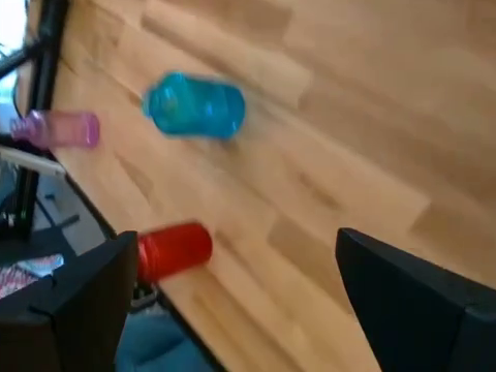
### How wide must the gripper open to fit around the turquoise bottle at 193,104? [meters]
0.059 m

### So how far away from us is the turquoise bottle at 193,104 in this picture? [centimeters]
31.6 cm

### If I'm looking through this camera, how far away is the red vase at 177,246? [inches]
15.3 in

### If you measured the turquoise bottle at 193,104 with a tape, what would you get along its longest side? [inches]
4.3 in

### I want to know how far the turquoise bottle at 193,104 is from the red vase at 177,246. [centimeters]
16.5 cm

